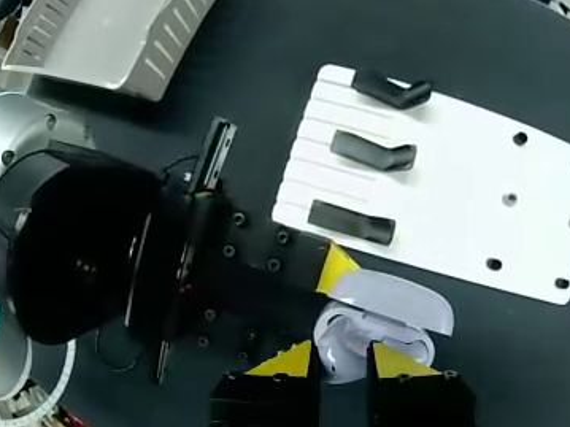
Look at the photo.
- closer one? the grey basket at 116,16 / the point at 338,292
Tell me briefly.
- Looks like the point at 338,292.
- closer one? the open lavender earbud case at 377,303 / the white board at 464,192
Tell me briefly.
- Looks like the open lavender earbud case.
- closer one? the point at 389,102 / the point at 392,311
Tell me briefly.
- Looks like the point at 392,311.
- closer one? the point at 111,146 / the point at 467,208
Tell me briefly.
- Looks like the point at 467,208.
